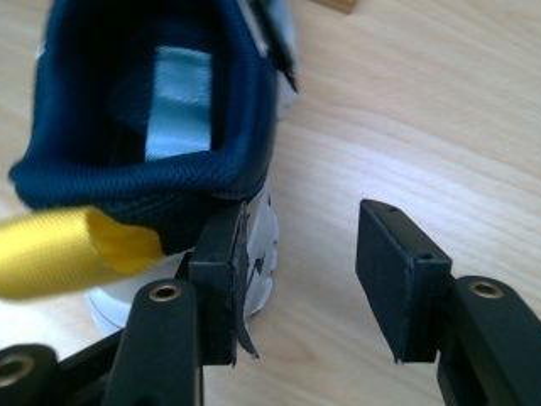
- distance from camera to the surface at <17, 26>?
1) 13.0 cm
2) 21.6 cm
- 2) 21.6 cm
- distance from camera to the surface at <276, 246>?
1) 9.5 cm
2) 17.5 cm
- 2) 17.5 cm
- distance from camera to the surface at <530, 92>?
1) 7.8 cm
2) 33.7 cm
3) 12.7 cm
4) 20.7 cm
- 4) 20.7 cm
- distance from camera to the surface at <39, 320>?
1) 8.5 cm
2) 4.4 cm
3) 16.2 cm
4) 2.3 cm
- 3) 16.2 cm
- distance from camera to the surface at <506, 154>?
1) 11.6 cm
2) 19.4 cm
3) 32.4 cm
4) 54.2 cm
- 2) 19.4 cm
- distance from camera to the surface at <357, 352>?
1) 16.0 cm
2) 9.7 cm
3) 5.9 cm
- 1) 16.0 cm
